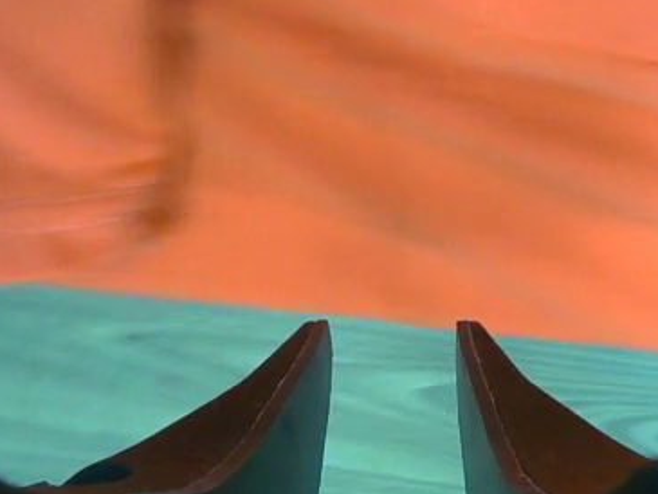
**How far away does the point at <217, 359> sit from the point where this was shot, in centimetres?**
21.6

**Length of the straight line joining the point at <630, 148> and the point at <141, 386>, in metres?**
0.158

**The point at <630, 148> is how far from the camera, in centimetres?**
16.7

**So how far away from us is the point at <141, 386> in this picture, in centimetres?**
22.4

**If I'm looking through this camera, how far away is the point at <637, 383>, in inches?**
8.5

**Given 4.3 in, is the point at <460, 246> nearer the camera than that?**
no

